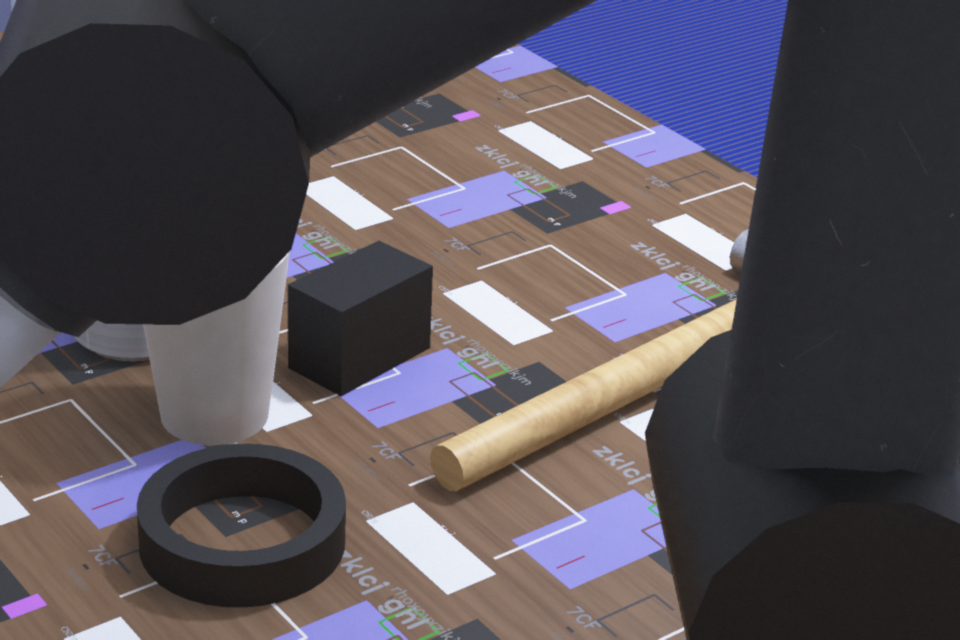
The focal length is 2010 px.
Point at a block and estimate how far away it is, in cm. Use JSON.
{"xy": [359, 317], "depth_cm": 106.4}
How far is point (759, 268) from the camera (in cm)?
61.4
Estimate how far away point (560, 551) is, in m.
0.968
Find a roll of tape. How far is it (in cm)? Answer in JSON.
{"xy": [247, 567], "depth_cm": 91.0}
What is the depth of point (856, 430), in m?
0.613
